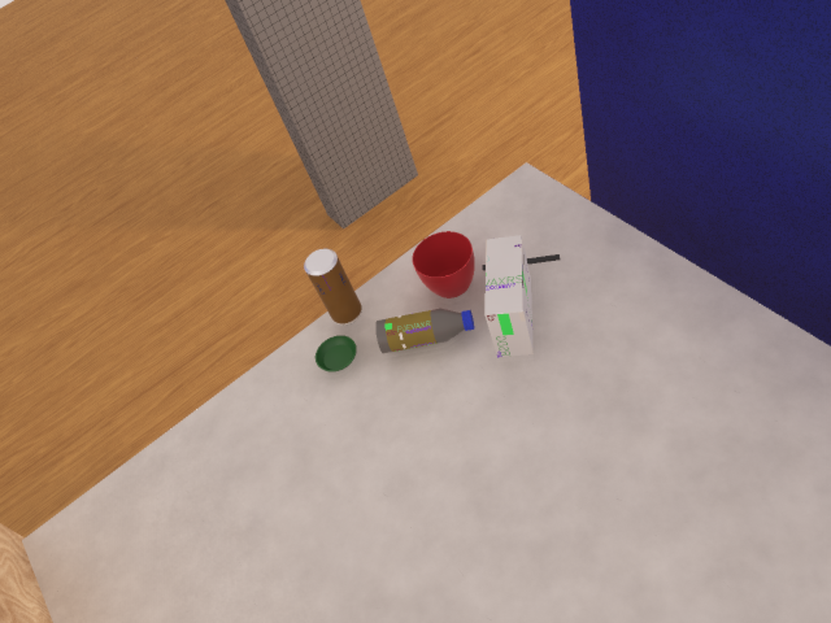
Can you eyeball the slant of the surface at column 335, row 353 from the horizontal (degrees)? 2
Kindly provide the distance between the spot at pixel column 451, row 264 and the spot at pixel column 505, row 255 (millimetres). 162
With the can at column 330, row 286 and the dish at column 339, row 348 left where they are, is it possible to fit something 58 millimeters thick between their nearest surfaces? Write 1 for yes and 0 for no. 0
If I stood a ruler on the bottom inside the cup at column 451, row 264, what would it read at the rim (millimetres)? 69
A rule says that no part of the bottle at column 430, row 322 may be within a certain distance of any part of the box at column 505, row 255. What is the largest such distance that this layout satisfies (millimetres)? 32
